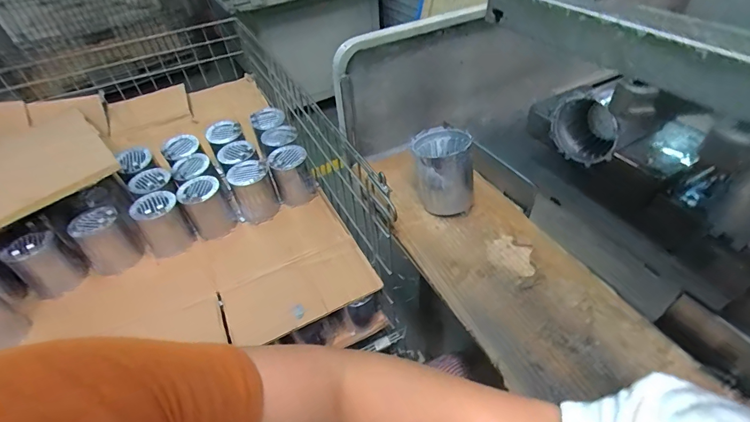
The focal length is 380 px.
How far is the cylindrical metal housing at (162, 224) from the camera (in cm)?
80.5
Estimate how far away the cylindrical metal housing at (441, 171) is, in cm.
61.9
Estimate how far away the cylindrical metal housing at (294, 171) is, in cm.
89.1
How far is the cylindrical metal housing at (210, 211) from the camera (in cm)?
83.9
